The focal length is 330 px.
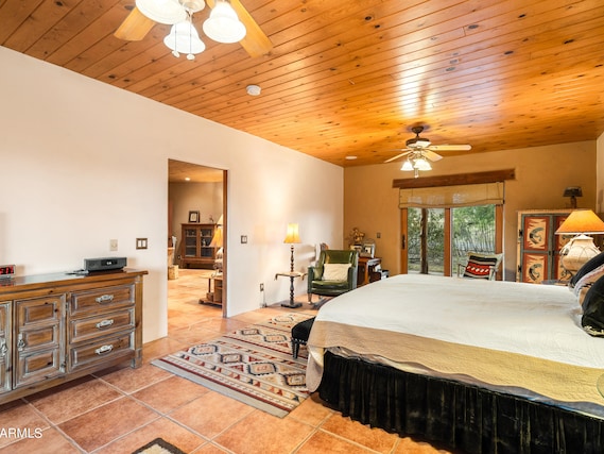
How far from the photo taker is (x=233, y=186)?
14.8 feet

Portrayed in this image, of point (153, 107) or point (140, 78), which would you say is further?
point (153, 107)

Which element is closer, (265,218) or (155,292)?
(155,292)

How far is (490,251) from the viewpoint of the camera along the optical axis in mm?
5665

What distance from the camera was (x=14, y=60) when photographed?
8.47 ft

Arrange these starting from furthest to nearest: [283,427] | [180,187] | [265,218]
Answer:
[180,187], [265,218], [283,427]

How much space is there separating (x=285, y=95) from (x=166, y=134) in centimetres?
143

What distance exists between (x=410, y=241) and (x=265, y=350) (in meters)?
4.14

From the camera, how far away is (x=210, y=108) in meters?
3.74

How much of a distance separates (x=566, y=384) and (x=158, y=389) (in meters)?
2.63

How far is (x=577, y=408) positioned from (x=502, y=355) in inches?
14.8

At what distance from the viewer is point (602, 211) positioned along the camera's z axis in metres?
4.42

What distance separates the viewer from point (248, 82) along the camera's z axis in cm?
301

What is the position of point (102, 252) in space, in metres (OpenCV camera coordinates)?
(-1.90, 0.24, 3.12)

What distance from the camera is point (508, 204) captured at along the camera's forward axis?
5.43 m

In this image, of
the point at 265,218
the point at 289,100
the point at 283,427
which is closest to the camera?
the point at 283,427

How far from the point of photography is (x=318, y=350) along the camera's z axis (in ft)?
7.53

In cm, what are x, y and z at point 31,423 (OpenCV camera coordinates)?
(-174, 126, 211)

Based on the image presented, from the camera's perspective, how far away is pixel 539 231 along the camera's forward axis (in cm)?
466

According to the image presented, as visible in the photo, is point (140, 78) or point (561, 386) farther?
point (140, 78)

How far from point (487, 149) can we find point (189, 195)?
7.90 meters

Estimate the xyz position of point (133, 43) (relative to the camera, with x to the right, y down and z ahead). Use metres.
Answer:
(-1.23, -1.34, 2.39)

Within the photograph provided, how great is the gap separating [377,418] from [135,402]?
1.71 metres
